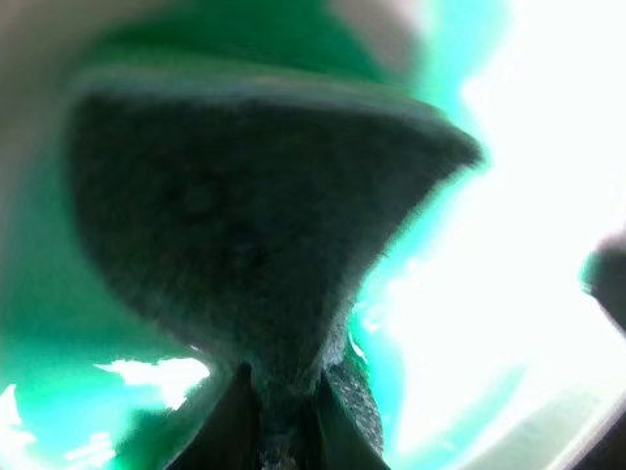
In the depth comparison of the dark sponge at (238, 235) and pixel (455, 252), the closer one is the dark sponge at (238, 235).
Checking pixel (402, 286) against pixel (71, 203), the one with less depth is pixel (71, 203).
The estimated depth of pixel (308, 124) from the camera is eight centimetres.
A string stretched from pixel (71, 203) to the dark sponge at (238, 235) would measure three centimetres.
